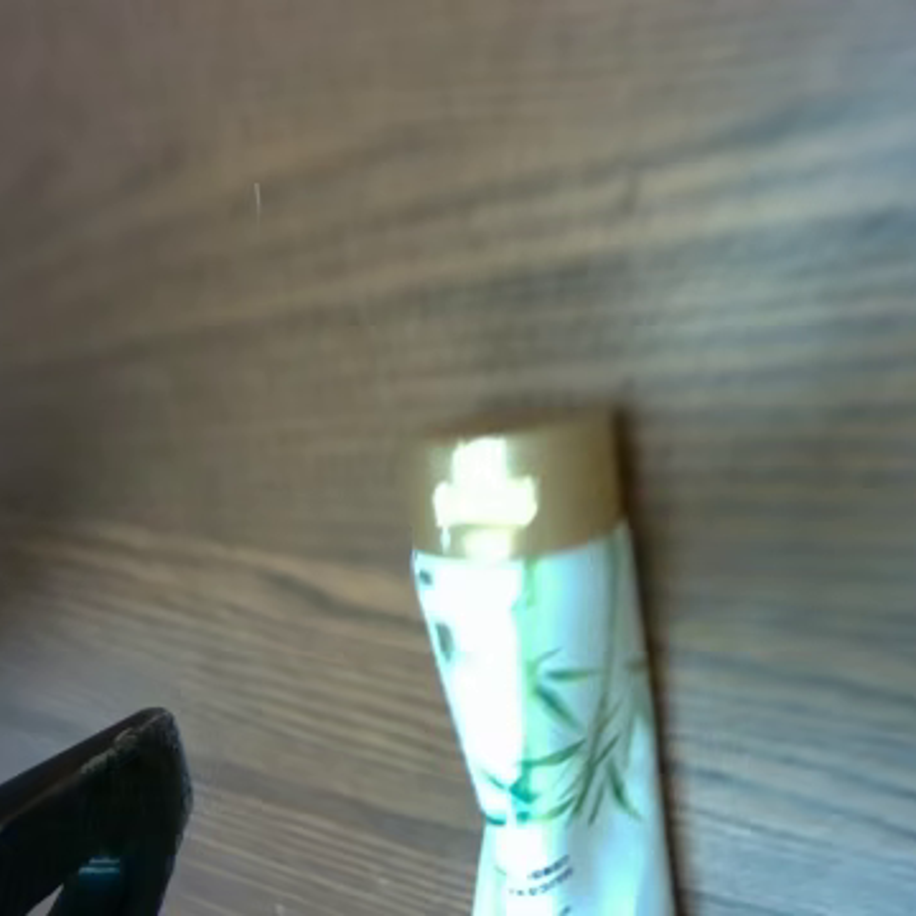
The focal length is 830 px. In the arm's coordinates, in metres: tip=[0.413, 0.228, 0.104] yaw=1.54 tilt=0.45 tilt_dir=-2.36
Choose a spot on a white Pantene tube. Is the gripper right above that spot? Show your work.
White Pantene tube: at (522, 548)
Going straight down, the gripper lands at: (735, 543)
Offset right in the image ≈ -0.037 m
Offset up in the image ≈ 0.005 m
Image right, in the arm's axes = (cos(yaw), sin(yaw)) = (cos(1.54), sin(1.54)) = (0.031, 1.000)
Image up, in the arm's axes = (-sin(yaw), cos(yaw)) = (-1.000, 0.031)
Move = offset right · image right + offset up · image up = -0.037 · (0.031, 1.000) + 0.005 · (-1.000, 0.031) = (-0.006, -0.037) m
New position = tip + move = (0.413, 0.228) + (-0.006, -0.037) = (0.407, 0.191) m
Length of the move = √((-0.006)² + (-0.037)²) = 0.037 m
Lined up (within 0.02 m)? 0.037 ≥ 0.02, so no
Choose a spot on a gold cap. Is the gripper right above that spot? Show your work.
Gold cap: at (512, 482)
Going straight down, the gripper lands at: (735, 543)
Offset right in the image ≈ -0.040 m
Offset up in the image ≈ 0.019 m
Image right, in the arm's axes = (cos(yaw), sin(yaw)) = (cos(1.54), sin(1.54)) = (0.031, 1.000)
Image up, in the arm's axes = (-sin(yaw), cos(yaw)) = (-1.000, 0.031)
Move = offset right · image right + offset up · image up = -0.040 · (0.031, 1.000) + 0.019 · (-1.000, 0.031) = (-0.020, -0.039) m
New position = tip + move = (0.413, 0.228) + (-0.020, -0.039) = (0.393, 0.189) m
Length of the move = √((-0.020)² + (-0.039)²) = 0.044 m
Lined up (within 0.02 m)? 0.044 ≥ 0.02, so no
